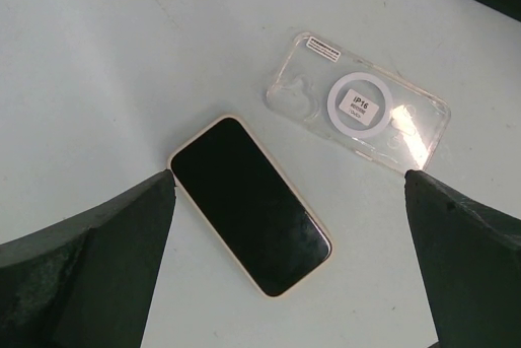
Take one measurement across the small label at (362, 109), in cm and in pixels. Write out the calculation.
True size ~ 2.9 cm
Edge pixels: (344, 98), (373, 116)
Size in pixels = sqrt((373 - 344)**2 + (116 - 98)**2) = 34 px
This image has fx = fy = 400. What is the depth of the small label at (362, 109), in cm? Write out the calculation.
Distance = focal length * true size / size in pixels = 400 * 2.9 / 34 = 34.1 cm
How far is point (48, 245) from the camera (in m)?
0.08
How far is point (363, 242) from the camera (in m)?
0.34
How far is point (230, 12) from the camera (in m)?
0.35
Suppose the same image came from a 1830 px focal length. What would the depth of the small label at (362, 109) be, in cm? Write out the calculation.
Distance = focal length * true size / size in pixels = 1830 * 2.9 / 34 = 156.1 cm
